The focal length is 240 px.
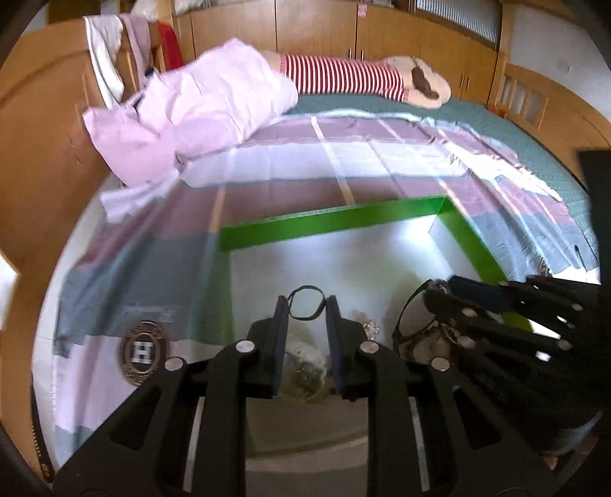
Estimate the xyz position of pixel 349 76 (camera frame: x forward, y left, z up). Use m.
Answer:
(0.745, -0.173, 0.660)

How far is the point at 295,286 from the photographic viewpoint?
26.0 centimetres

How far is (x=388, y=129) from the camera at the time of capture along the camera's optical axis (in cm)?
55.9

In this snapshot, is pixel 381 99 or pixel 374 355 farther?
pixel 381 99

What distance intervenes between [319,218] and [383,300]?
0.376ft

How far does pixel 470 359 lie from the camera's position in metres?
0.075

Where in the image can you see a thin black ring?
[305, 303]

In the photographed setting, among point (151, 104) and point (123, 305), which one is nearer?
point (123, 305)

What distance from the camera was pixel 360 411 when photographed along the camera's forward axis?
17.2cm

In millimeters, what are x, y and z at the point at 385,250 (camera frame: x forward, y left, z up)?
(289, -102, -8)

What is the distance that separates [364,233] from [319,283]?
0.077 metres

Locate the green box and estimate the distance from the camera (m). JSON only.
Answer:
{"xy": [336, 221], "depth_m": 0.246}

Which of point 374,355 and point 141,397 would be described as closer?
point 141,397

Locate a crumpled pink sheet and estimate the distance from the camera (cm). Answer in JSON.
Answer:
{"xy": [199, 107], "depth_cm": 41.4}

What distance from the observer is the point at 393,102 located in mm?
764

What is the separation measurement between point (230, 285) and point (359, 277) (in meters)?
0.144

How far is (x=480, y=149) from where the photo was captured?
1.715ft

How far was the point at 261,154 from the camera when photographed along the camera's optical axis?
0.456 m

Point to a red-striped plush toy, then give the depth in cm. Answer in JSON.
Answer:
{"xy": [343, 77], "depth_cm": 74.7}

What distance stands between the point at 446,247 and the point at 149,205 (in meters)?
0.444

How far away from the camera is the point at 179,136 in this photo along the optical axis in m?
0.360
